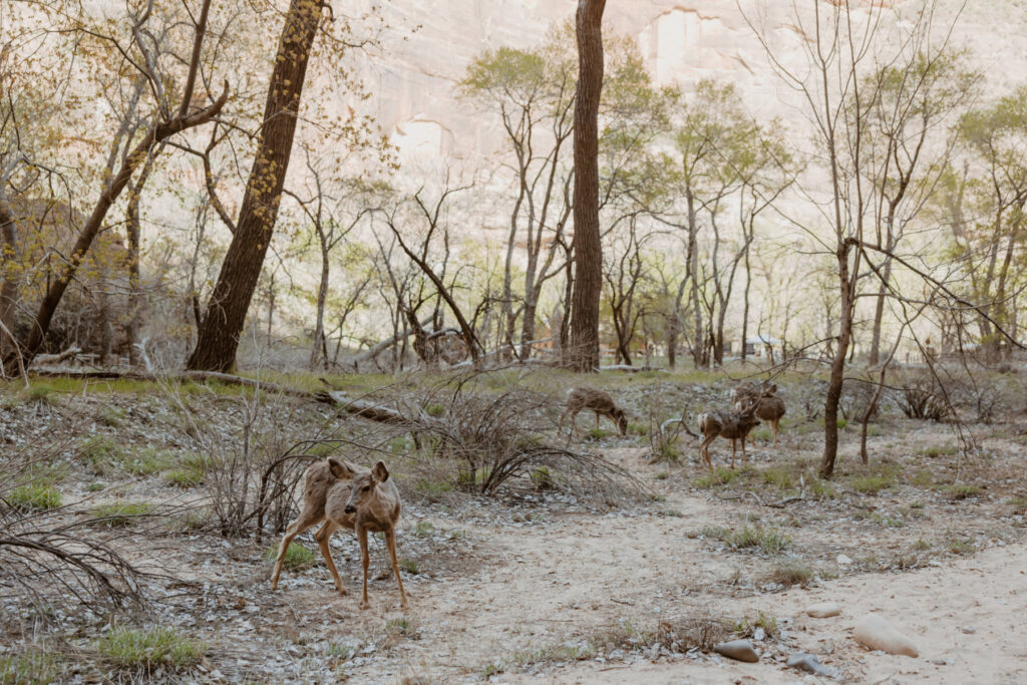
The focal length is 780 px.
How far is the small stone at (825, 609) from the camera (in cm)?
540.6
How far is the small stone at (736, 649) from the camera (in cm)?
467.6
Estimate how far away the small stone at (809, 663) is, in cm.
448.8
